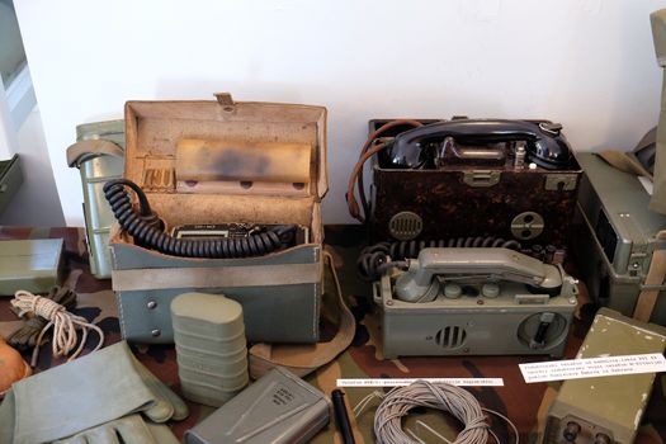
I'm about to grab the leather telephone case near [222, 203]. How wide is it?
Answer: It measures about 27 centimetres.
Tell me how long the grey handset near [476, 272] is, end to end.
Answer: I'd guess 21 centimetres.
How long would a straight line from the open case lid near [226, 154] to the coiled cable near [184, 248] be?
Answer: I'd say 17 centimetres.
